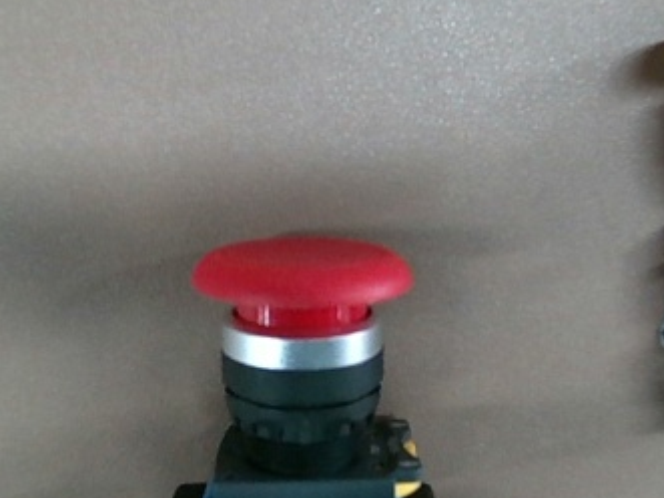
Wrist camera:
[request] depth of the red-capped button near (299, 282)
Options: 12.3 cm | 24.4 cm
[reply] 12.3 cm
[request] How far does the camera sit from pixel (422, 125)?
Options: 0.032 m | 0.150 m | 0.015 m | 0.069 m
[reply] 0.150 m
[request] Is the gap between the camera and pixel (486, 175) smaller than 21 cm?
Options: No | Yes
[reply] Yes
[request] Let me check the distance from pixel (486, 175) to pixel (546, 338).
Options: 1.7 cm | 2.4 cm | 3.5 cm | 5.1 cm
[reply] 3.5 cm
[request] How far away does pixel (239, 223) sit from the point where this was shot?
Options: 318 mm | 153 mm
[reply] 153 mm
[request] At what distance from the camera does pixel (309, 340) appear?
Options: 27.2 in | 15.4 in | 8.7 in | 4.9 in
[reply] 4.9 in
